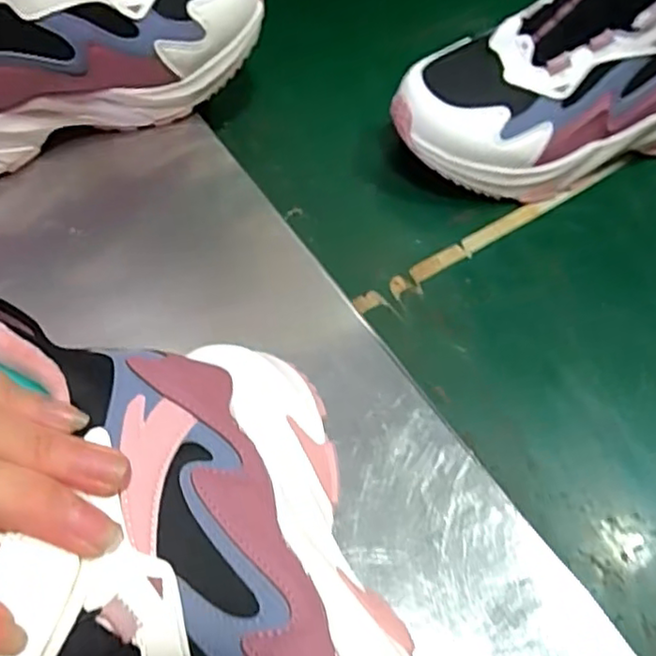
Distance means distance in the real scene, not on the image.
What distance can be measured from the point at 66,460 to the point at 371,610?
111 mm

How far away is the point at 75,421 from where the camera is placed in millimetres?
199

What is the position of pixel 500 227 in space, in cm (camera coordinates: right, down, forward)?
(11.2, -5.9, 46.3)

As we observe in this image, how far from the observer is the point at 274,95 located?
0.507m

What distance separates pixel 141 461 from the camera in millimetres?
201

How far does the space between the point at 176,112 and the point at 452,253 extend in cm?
20.0

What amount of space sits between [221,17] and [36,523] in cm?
35.3

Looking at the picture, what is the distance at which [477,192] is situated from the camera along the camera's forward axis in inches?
18.32

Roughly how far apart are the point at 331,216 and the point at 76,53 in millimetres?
175

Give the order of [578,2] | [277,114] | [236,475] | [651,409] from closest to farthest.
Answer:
[236,475] < [651,409] < [578,2] < [277,114]

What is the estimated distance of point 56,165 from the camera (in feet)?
1.428

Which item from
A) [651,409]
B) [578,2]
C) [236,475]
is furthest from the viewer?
[578,2]

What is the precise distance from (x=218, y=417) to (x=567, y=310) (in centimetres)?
27.9

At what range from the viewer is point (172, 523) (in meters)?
0.195

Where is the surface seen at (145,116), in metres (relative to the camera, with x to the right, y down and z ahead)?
(-0.119, -0.128, 0.443)

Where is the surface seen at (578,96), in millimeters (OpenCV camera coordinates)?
(149, -132, 443)

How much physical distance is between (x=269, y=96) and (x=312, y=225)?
0.115 metres

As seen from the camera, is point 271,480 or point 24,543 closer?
point 24,543

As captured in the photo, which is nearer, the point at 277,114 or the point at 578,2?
the point at 578,2

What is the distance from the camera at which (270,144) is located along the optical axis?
48.5cm

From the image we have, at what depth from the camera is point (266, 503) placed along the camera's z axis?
8.43 inches

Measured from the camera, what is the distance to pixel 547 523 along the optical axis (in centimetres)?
34.6
